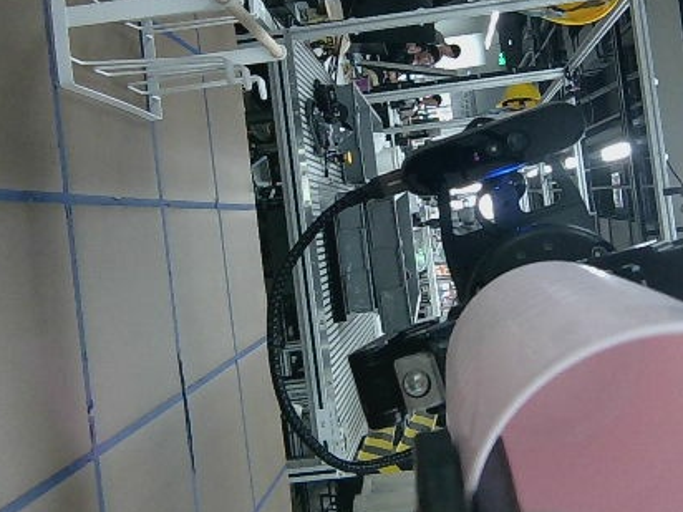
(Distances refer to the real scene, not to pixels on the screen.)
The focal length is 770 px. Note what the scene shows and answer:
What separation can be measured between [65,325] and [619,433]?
607 millimetres

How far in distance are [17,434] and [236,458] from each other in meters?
0.57

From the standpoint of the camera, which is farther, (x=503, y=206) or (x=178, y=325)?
(x=178, y=325)

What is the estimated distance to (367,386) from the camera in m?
0.26

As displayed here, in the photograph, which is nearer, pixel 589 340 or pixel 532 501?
pixel 589 340

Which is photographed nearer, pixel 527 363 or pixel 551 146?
pixel 527 363

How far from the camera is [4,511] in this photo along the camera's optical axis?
0.60m

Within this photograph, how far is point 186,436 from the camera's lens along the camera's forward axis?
0.99 meters

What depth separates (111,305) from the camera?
0.82 m

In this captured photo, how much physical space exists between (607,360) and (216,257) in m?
1.01

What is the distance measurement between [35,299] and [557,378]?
0.56 meters

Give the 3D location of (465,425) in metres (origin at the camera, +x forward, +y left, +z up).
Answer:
(0.155, -0.025, -0.034)

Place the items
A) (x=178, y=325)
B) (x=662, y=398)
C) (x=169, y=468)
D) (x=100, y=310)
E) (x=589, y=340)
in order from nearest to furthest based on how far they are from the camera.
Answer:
1. (x=589, y=340)
2. (x=662, y=398)
3. (x=100, y=310)
4. (x=169, y=468)
5. (x=178, y=325)

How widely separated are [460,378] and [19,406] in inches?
21.46

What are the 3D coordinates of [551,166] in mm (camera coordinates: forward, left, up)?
(357, -99, 42)

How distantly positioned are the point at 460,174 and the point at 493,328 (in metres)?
0.15

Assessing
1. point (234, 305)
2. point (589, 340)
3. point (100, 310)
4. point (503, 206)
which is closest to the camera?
point (589, 340)

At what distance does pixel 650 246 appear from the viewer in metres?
0.26

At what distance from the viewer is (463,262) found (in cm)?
32.5

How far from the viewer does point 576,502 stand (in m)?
0.21

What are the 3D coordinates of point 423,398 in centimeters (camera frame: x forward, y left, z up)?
(24.8, -2.6, -4.6)

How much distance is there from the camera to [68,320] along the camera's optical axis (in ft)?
2.39

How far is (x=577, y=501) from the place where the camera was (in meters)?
0.21
